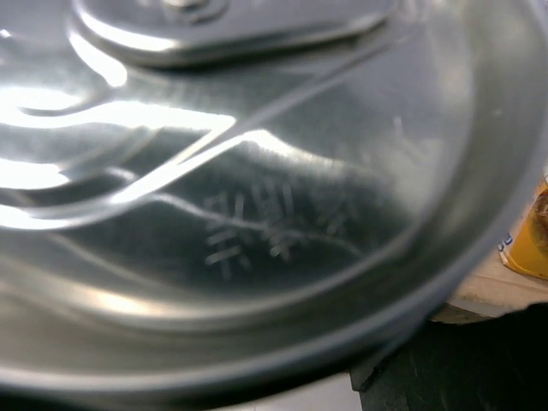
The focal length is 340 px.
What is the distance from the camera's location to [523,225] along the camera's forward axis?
0.161 m
